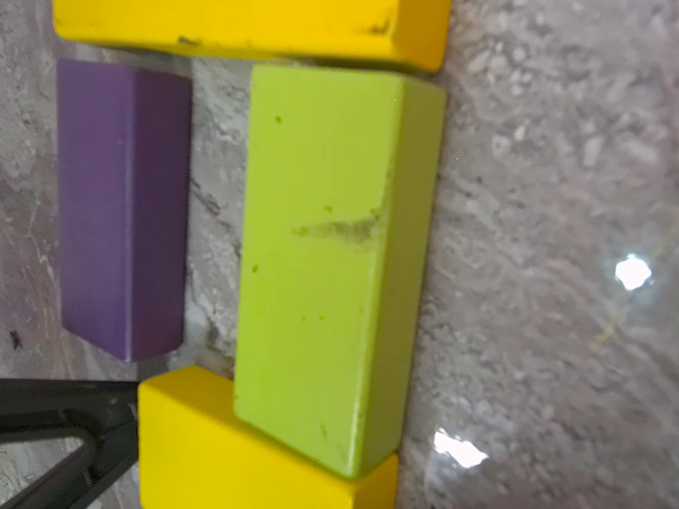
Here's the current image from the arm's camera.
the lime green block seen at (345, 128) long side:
2 inches.
